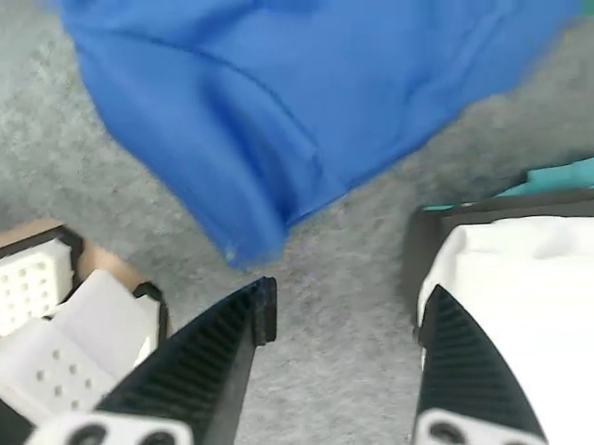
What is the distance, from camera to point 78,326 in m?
0.192

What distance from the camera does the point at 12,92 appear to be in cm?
19.4

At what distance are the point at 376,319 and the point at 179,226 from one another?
125 millimetres

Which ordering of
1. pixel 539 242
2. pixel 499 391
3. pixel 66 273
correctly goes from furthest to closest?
pixel 66 273, pixel 539 242, pixel 499 391

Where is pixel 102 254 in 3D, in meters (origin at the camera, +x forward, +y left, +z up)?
(0.230, 0.112, -0.017)

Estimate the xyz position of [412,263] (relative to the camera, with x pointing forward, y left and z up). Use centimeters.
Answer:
(20.6, -5.2, -2.0)

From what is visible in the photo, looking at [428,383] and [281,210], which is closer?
[428,383]

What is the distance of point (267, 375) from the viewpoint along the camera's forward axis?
26.7 cm

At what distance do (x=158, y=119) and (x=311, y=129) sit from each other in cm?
7.1

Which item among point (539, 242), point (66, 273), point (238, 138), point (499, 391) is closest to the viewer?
point (499, 391)

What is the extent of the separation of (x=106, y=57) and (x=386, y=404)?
25.8cm

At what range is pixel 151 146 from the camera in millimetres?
198

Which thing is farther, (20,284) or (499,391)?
(20,284)

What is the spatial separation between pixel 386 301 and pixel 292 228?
0.072m

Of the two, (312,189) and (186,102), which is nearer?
(186,102)

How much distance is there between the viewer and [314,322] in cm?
24.9

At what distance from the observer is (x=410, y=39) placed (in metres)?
0.184

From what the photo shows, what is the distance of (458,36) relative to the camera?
0.183 meters

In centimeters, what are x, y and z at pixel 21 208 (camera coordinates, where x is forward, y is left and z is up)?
(21.8, 14.8, 0.8)

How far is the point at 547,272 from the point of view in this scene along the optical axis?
0.171m

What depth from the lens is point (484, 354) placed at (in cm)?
9.6

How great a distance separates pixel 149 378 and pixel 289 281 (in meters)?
0.153

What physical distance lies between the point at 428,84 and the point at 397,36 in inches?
1.01
